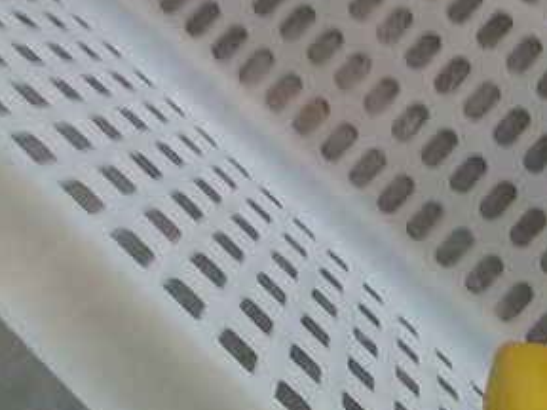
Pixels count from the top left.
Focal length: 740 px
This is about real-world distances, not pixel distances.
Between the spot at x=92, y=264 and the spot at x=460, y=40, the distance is 12.6 cm.
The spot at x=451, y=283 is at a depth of 19.7 cm.
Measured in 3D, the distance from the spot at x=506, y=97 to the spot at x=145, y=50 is 9.2 cm.
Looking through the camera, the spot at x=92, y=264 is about 9.4 cm away.
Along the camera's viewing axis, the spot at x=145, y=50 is 18.8 cm out.
